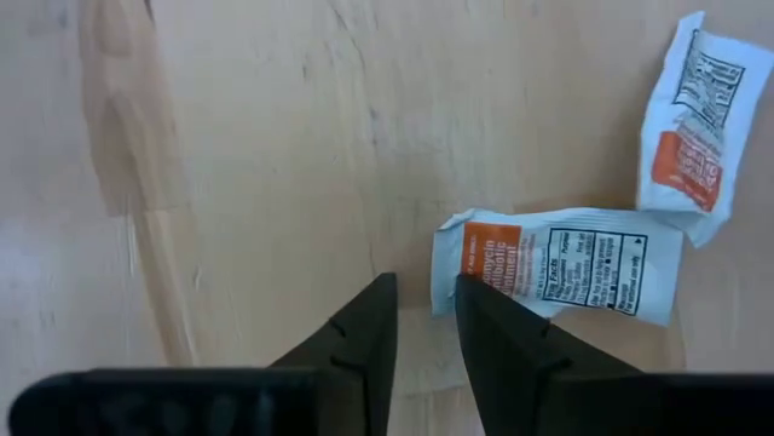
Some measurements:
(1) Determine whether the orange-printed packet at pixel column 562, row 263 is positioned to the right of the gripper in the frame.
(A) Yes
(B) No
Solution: (A)
